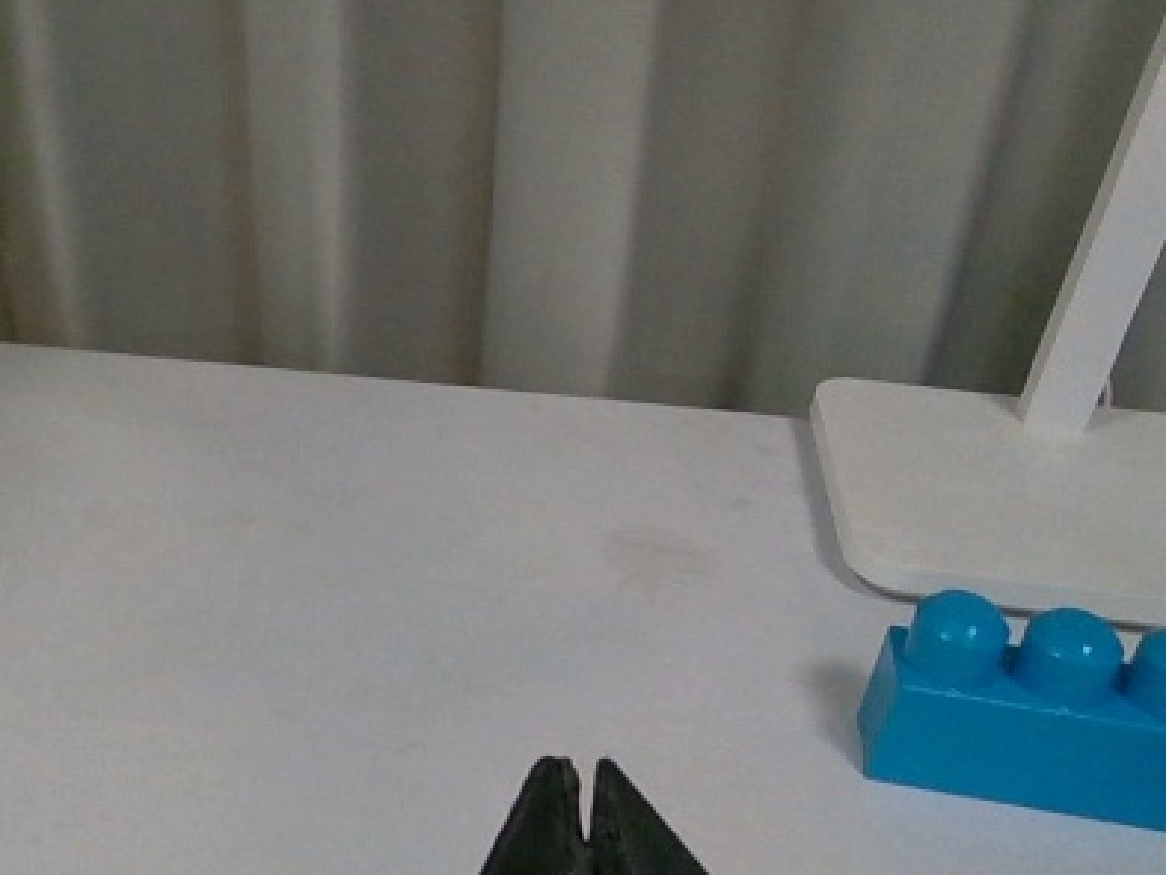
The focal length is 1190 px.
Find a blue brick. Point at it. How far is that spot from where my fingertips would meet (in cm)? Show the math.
Where the fingertips would meet: pixel (570, 796), depth: about 10.2 cm
Blue brick: pixel (1048, 725), depth: about 35.0 cm
Ahead = object depth - fingertip depth = 35.0 - 10.2 = 24.8 cm
Right of the fingertips: about 16.7 cm
Down from the fingertips: about 2.4 cm
Distance = sqrt(ahead^2 + right^2 + down^2) = sqrt(24.8^2 + 16.7^2 + 2.4^2) = 30.0 cm
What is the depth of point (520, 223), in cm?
62.2
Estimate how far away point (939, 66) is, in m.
0.55
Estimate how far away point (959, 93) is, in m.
0.55
